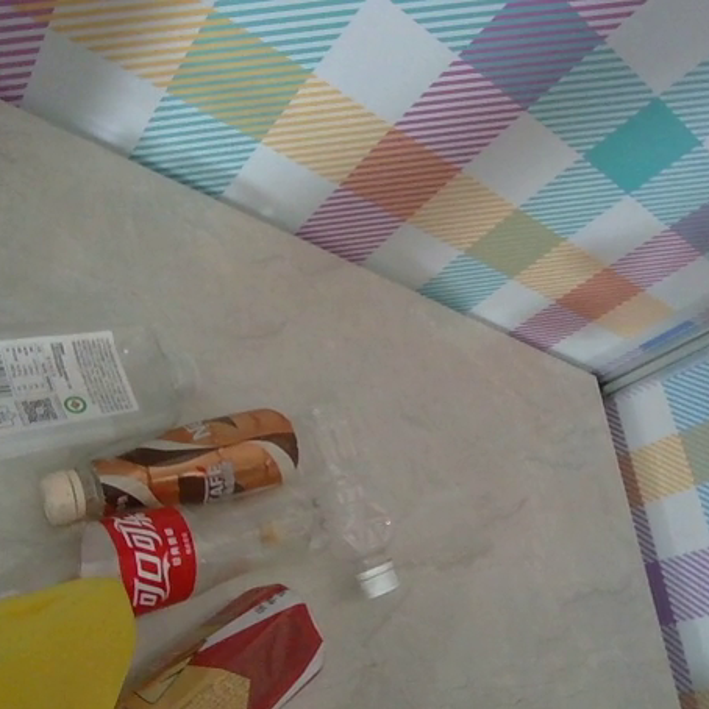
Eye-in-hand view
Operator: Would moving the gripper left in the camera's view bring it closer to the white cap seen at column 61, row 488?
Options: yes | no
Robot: yes
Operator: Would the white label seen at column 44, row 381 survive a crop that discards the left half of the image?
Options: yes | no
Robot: no
